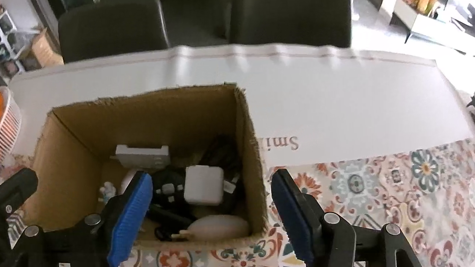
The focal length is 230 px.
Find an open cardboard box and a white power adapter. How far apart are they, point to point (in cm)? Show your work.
Open cardboard box: pixel (248, 127), depth ≈ 19.9 cm
White power adapter: pixel (203, 185), depth ≈ 24.7 cm
Difference in the image plane ≈ 8.0 cm
Depth difference = 24.7 - 19.9 = 4.8 cm
Distance = √(difference in the image plane² + depth difference²) = √(8.0² + 4.8²) = 9.3 cm
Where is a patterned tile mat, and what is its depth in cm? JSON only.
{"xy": [372, 193], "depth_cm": 27.4}
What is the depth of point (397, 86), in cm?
39.3
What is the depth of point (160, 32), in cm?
52.9
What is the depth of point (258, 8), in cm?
59.9
